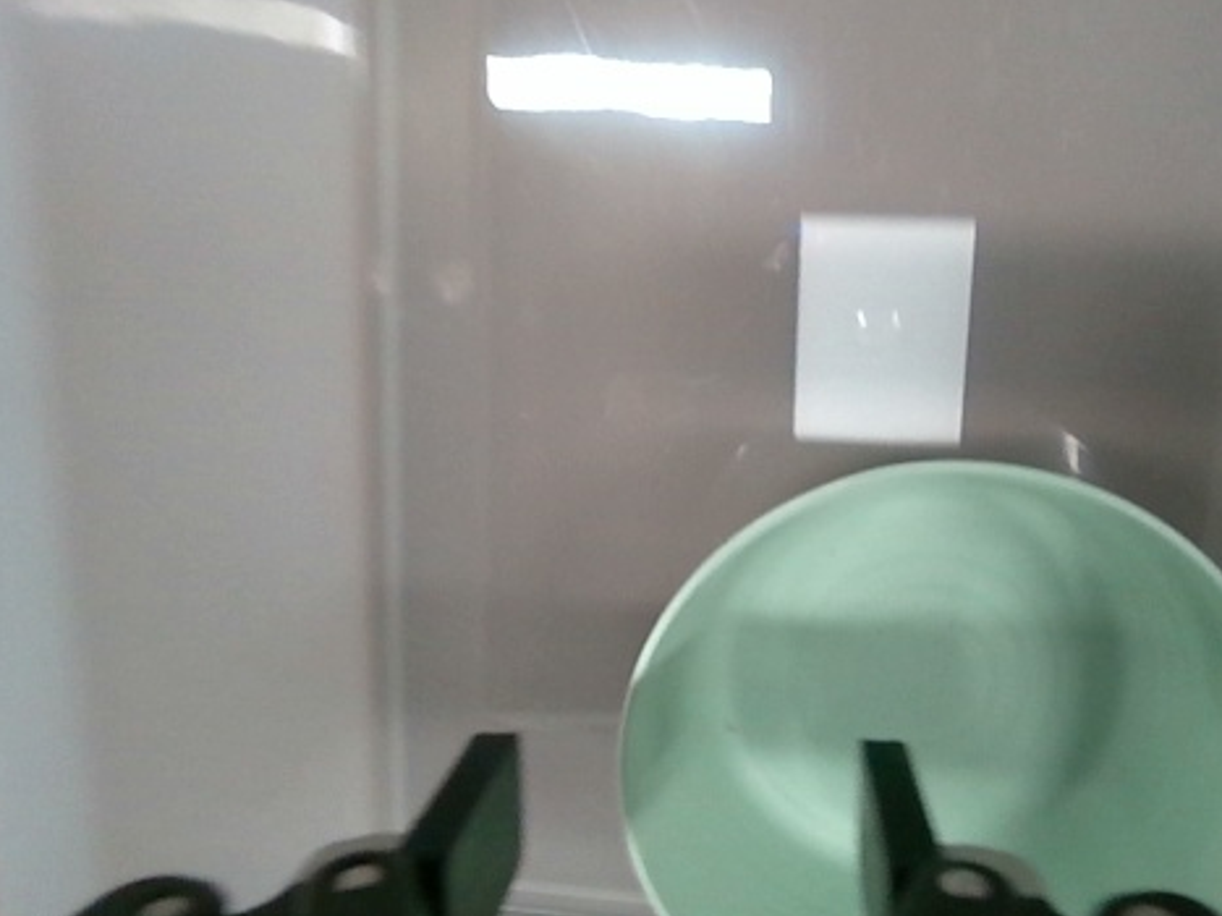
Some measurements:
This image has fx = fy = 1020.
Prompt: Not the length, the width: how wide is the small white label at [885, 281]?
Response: approximately 3.5 centimetres

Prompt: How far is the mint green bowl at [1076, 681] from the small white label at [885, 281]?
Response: approximately 9.7 centimetres

